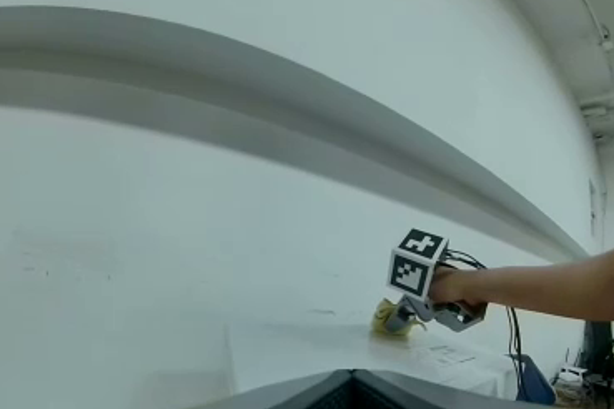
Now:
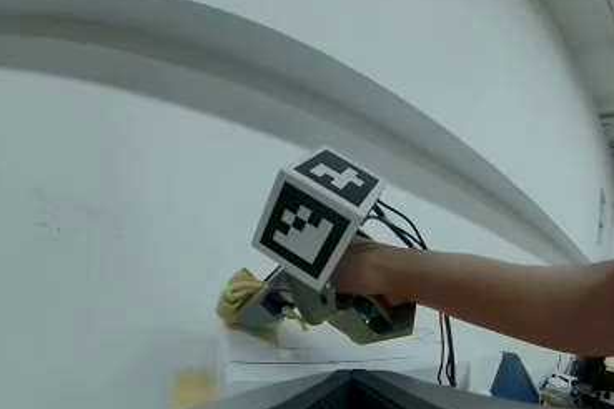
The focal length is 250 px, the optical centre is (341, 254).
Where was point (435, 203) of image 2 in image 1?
[434, 213]
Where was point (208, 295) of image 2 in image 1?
[213, 330]
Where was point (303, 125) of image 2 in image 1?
[300, 147]
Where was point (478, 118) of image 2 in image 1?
[470, 124]
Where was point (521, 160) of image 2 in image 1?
[515, 162]
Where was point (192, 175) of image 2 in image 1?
[186, 206]
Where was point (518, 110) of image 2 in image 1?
[507, 112]
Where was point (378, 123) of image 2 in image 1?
[372, 138]
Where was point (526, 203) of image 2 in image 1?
[524, 204]
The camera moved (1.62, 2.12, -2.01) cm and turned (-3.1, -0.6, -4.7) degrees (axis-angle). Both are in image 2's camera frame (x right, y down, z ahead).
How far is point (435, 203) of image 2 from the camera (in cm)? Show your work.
In image 1: (434, 213)
Lens distortion: small
Corrected for the turn = (434, 213) rotated by (3.1, 0.6, 4.7) degrees = (442, 207)
Shift in x = 442 - 435 = 7 px, too small to triangulate
Depth ≈ 89.8 cm
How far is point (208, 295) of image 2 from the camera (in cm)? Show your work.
In image 1: (213, 330)
Lens distortion: too large to triangulate
Depth ≈ 54.4 cm
